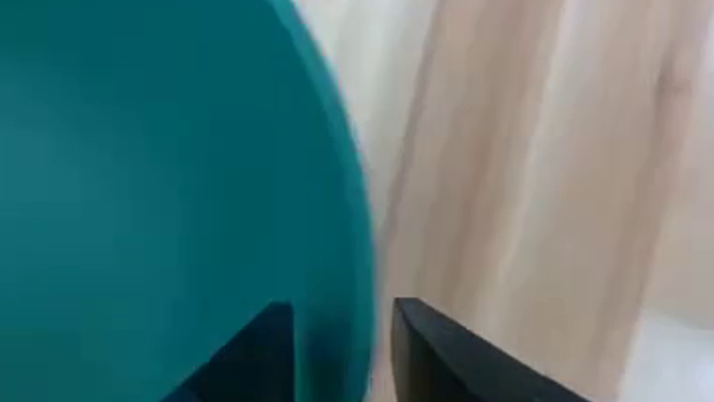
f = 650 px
### what depth is the surface at (336, 326) at
Answer in mm. No need to be exact. Format: JSON
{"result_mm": 107}

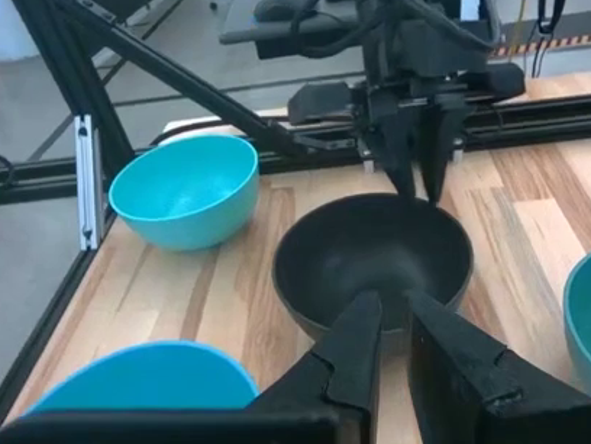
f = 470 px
### what depth is the surface at (223, 52) at
Answer in mm. No need to be exact. Format: JSON
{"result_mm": 3334}

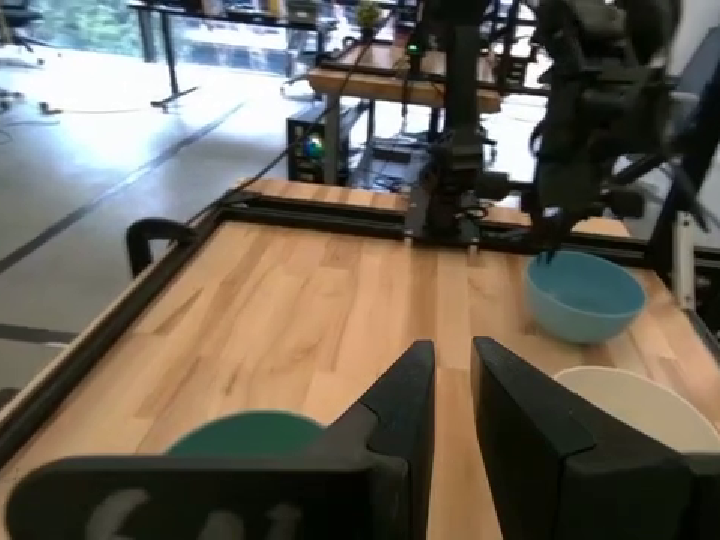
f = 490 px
### what depth is the surface at (623, 200) at
Answer in mm. No need to be exact. Format: JSON
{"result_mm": 495}

